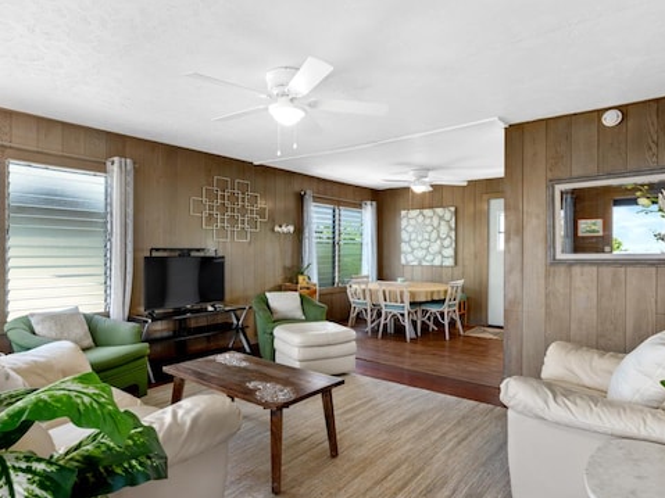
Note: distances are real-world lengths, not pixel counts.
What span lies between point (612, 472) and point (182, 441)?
1.40 meters

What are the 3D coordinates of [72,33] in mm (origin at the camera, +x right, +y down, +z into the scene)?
(-1412, -1169, 2253)

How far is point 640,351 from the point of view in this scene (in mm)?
2105

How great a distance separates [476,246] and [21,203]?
20.4 feet

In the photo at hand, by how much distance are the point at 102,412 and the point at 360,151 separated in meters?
4.55

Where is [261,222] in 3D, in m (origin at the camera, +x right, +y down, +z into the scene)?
(-0.98, -0.36, 5.76)

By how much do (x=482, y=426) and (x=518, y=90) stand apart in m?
2.46

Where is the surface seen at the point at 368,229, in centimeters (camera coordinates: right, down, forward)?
(66, -36, 781)

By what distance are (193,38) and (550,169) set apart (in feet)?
9.85

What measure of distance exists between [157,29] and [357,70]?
121 cm

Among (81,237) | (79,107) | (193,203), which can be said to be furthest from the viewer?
(193,203)

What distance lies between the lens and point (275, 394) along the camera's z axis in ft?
7.87

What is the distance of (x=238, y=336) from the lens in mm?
5214

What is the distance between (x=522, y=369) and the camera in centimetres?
379

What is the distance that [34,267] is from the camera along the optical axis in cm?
368

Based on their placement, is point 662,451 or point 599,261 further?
point 599,261

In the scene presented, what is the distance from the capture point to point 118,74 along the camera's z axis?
2.77 metres

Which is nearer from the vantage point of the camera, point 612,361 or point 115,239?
point 612,361

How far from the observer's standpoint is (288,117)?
2.76m

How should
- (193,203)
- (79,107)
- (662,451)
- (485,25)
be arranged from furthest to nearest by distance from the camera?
(193,203) > (79,107) > (485,25) > (662,451)

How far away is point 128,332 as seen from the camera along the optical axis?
3559mm

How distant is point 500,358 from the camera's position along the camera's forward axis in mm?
4939

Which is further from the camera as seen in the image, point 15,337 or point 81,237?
point 81,237
